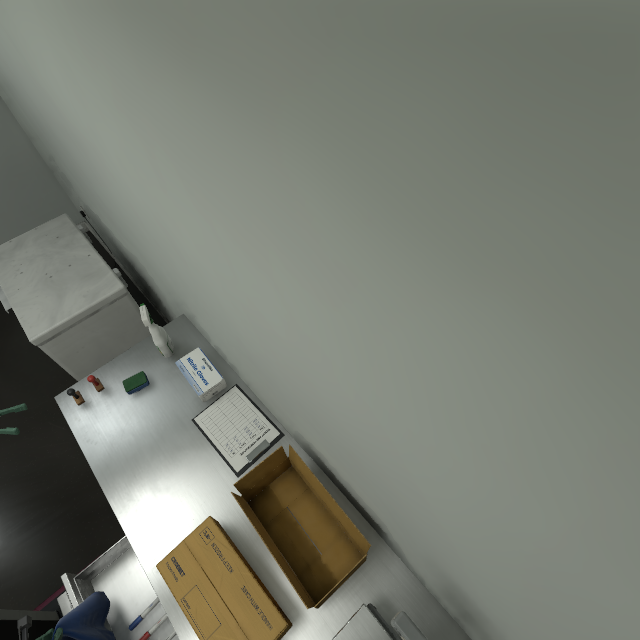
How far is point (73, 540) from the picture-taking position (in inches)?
88.95

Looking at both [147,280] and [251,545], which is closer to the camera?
[251,545]

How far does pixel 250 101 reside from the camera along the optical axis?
42.4 centimetres

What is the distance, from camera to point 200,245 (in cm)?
94.7

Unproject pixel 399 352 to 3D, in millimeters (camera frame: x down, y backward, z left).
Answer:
(39, -494, -96)

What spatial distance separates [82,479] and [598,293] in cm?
289.6

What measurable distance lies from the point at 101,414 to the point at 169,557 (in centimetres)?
70.7

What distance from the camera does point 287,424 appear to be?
1.516 m

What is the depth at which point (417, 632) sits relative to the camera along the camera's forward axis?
0.872 m

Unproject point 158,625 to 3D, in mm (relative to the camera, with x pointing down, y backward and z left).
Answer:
(1043, -1396, 551)

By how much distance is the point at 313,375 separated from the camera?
85.0cm

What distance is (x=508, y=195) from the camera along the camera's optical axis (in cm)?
25.7

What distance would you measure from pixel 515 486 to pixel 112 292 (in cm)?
221.1

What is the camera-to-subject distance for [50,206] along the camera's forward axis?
3547 millimetres

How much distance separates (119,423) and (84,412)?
17.7 centimetres

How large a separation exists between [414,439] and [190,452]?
3.937 ft

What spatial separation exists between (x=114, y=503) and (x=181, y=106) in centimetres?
144.3

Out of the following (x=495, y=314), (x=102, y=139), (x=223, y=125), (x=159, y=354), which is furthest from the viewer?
(x=159, y=354)

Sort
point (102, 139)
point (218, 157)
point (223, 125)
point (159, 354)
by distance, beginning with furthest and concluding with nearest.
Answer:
point (159, 354), point (102, 139), point (218, 157), point (223, 125)

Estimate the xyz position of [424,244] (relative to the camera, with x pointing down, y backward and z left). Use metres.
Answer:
(-0.064, -0.345, -0.088)

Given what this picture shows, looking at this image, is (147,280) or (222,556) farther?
(147,280)

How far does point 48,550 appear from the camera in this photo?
2239mm

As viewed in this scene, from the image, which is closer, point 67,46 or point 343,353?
point 343,353
